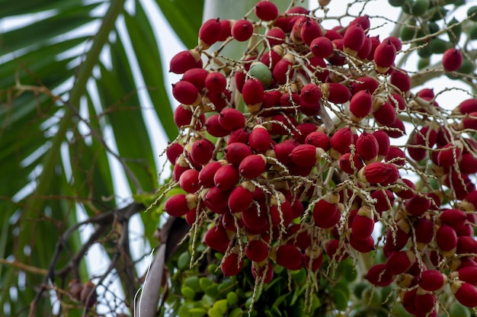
Between the red areca nut at pixel <379, 173> and the point at <446, 179>, the greater distance from the camera belongs to the point at <446, 179>.
The depth at the point at <347, 160> is 80 centimetres.
Between the red areca nut at pixel <379, 173> and the point at <446, 179>, the distance is 17 centimetres.
The z-distance from the camera to the point at <356, 181> is 80 centimetres.
The point at <400, 263> appears at a camera distance of 87 centimetres.
Between the point at <347, 160> and the point at <356, 181>, the distance is 2 centimetres.
